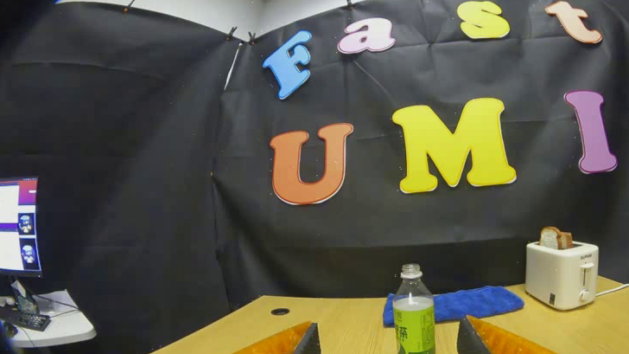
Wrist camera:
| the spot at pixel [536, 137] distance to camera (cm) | 59.9 |
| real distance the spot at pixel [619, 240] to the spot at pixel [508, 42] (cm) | 83.9 |
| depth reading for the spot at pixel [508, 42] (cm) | 69.5 |
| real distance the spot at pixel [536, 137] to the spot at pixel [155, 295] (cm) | 127.4 |
